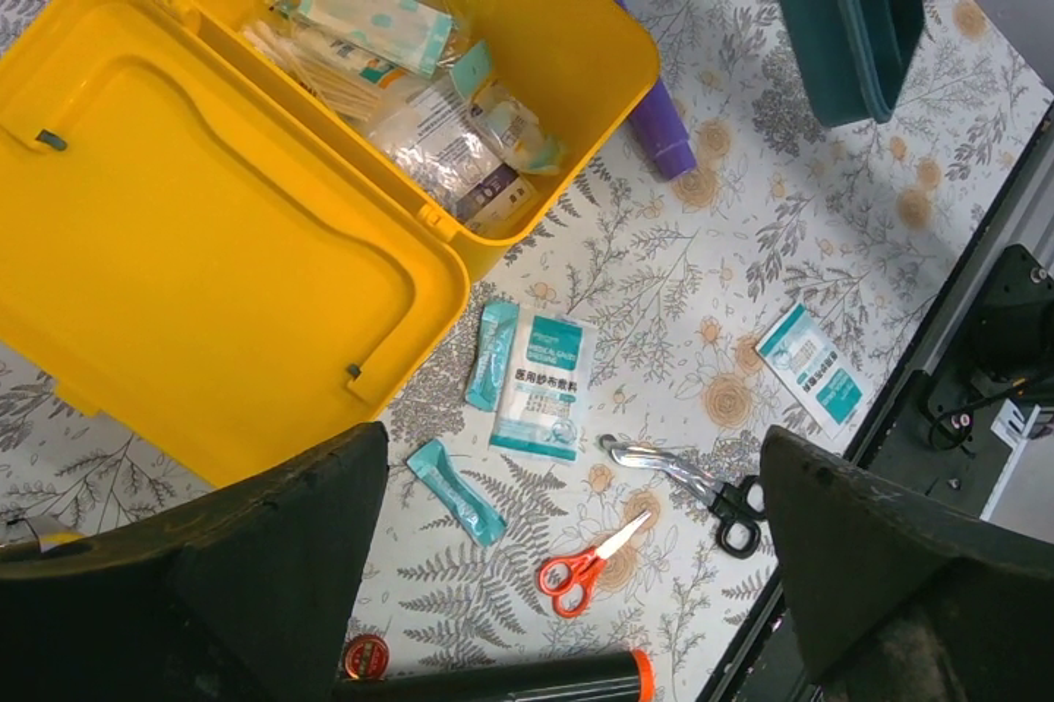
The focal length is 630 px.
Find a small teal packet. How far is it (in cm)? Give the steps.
Position in the image: (480, 519)
Opposite edges: (421, 449), (496, 541)
Apparent size = sqrt((496 - 421)^2 + (541 - 449)^2) = 119 px
Actual size: about 7.6 cm
Depth = focal length * actual size / apparent size = 630 * 7.6 / 119 = 40.2 cm
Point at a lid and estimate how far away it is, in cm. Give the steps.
Position in the image: (192, 263)
Opposite edges: (57, 390), (290, 117)
Apparent size = sqrt((290 - 57)^2 + (390 - 117)^2) = 359 px
Actual size: about 16.1 cm
Depth = focal length * actual size / apparent size = 630 * 16.1 / 359 = 28.3 cm
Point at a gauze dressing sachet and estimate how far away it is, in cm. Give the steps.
Position in the image: (536, 430)
Opposite edges: (531, 456), (561, 318)
Apparent size = sqrt((561 - 531)^2 + (456 - 318)^2) = 141 px
Actual size: about 9.7 cm
Depth = focal length * actual size / apparent size = 630 * 9.7 / 141 = 43.3 cm
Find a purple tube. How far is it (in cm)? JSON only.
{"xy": [662, 135], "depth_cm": 45.3}
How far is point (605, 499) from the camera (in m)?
0.438
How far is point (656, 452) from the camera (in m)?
0.449
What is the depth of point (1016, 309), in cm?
51.7
